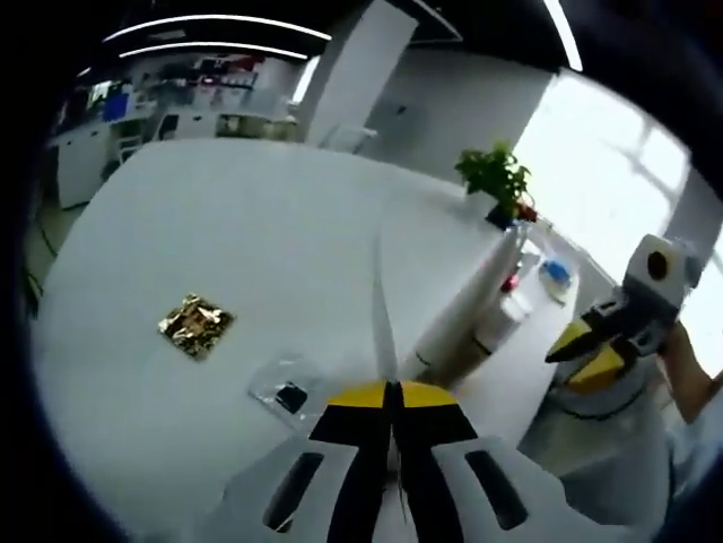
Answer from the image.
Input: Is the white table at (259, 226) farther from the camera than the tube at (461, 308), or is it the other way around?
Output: The white table
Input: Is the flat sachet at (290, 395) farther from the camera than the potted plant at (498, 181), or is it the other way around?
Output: The potted plant
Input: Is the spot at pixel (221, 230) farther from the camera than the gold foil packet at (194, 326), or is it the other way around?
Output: The spot at pixel (221, 230)
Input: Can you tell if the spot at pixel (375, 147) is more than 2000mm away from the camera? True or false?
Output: True
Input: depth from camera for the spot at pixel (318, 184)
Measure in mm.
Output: 561mm
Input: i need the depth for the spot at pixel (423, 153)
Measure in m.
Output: 2.510m
